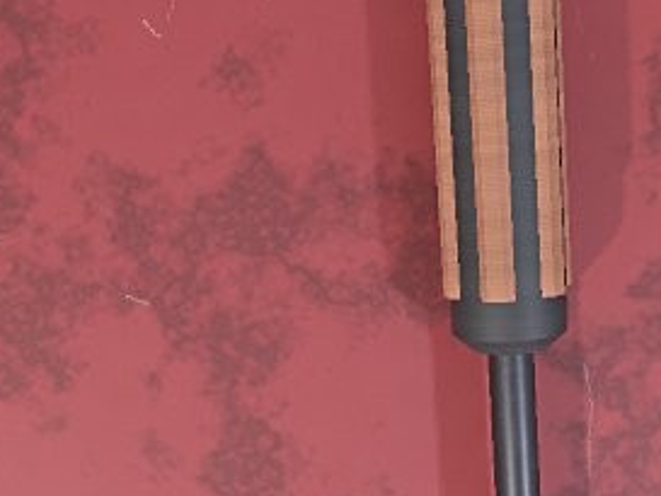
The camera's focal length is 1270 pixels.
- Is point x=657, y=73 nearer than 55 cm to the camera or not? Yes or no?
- Yes.
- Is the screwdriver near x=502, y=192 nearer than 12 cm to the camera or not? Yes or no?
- No.
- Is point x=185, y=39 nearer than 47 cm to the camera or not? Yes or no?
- Yes.
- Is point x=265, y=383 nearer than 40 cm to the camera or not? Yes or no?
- Yes.
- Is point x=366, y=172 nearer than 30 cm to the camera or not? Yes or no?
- Yes.
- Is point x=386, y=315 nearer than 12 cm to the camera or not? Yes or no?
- No.
